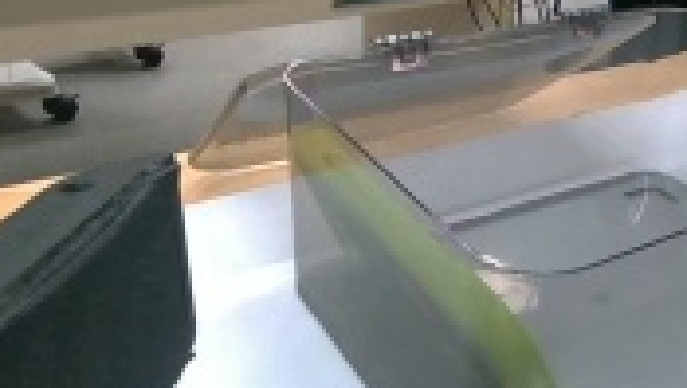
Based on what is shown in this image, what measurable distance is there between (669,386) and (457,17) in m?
1.57

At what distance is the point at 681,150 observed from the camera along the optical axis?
44.9 cm

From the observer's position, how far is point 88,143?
1.93 meters

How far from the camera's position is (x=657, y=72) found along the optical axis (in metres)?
0.44

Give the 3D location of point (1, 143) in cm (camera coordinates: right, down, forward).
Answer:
(-69.6, -11.2, 193.7)

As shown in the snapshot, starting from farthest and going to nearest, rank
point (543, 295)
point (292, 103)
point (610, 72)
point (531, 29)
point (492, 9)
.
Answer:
point (492, 9), point (610, 72), point (531, 29), point (292, 103), point (543, 295)

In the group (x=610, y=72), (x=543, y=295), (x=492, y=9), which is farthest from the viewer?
(x=492, y=9)

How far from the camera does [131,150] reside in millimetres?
1891

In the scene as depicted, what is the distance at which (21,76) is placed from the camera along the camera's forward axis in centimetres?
196.4

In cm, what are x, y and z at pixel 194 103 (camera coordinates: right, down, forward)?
(-33.9, -21.6, 209.7)

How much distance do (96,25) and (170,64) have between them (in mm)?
824

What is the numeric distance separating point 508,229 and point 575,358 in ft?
0.60

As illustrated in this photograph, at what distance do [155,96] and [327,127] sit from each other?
190.9cm

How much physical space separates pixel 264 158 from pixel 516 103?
130 mm

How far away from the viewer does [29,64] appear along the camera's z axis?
203.5cm

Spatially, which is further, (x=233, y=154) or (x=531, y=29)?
(x=233, y=154)

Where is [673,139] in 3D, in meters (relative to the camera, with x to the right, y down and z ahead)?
(0.184, -0.030, 0.453)

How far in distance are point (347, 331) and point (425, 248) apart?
92mm

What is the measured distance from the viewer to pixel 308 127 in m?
0.32

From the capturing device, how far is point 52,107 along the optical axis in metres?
2.00

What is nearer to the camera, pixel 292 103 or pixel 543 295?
pixel 543 295

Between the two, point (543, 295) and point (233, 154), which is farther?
point (233, 154)

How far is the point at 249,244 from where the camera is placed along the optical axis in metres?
0.41
